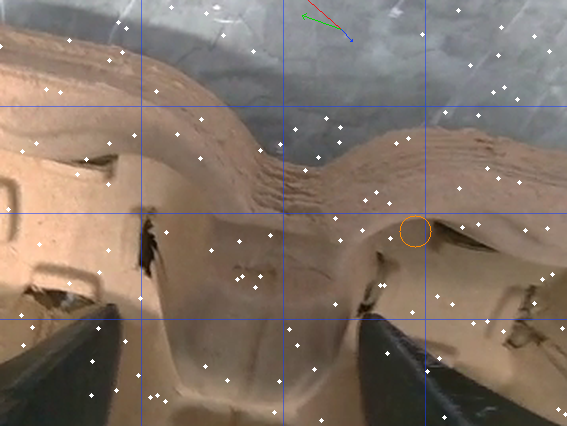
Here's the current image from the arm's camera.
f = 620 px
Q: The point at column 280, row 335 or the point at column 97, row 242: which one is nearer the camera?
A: point at column 280, row 335
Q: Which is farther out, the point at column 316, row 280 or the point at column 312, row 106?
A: point at column 312, row 106
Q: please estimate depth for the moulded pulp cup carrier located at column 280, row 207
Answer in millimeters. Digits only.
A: 129
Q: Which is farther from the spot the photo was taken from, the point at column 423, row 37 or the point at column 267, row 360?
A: point at column 423, row 37
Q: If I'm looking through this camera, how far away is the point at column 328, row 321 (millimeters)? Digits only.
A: 139
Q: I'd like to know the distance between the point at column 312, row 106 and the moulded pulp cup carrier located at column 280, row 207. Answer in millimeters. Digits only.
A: 63
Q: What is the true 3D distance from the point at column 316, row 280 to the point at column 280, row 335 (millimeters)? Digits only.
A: 14
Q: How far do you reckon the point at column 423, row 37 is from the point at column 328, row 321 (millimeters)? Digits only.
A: 86
